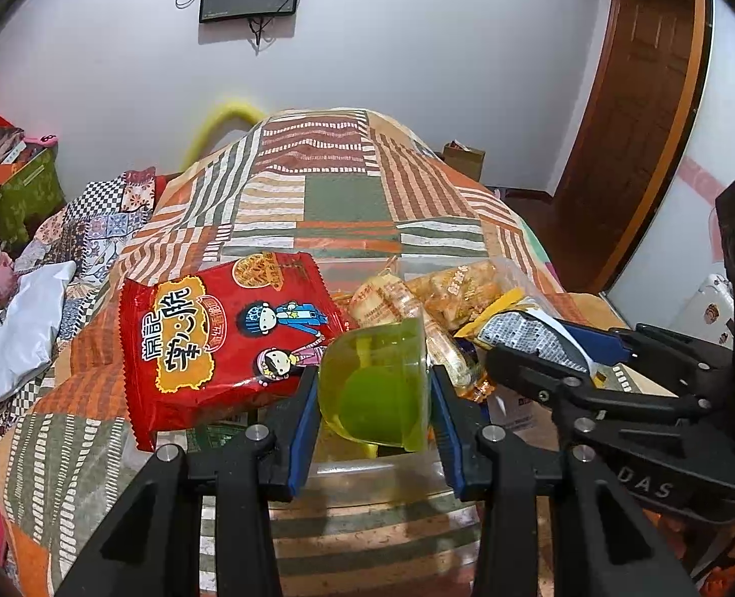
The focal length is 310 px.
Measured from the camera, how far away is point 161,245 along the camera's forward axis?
0.305m

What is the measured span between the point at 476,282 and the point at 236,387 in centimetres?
13.4

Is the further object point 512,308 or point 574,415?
point 512,308

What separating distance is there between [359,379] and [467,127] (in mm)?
1780

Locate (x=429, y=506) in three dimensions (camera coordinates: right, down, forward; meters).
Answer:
(0.035, 0.122, 0.149)

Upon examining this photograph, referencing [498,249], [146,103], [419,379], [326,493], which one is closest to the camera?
[419,379]

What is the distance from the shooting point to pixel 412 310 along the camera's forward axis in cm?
15.5

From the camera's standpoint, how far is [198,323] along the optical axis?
12.5 cm

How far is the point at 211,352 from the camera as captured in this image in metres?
0.117

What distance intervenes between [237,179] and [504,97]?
1.678 metres

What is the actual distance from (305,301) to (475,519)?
6.34 inches

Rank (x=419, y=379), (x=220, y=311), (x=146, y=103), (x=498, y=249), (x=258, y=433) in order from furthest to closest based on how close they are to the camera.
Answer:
1. (x=146, y=103)
2. (x=498, y=249)
3. (x=220, y=311)
4. (x=419, y=379)
5. (x=258, y=433)

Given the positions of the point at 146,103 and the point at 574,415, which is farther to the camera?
the point at 146,103

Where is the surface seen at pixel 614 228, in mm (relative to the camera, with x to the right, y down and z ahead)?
(1494, -423, 1400)

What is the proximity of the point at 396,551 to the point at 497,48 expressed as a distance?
1.892 meters

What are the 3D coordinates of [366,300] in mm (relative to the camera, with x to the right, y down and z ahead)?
(-1, 1, 163)

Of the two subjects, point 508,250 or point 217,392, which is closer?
point 217,392

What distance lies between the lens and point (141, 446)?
0.300 feet

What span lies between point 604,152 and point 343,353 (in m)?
2.171

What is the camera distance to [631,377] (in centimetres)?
23.3

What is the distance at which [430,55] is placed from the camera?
1.127 metres

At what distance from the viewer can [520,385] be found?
11.9cm

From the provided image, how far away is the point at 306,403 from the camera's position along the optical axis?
3.66 inches
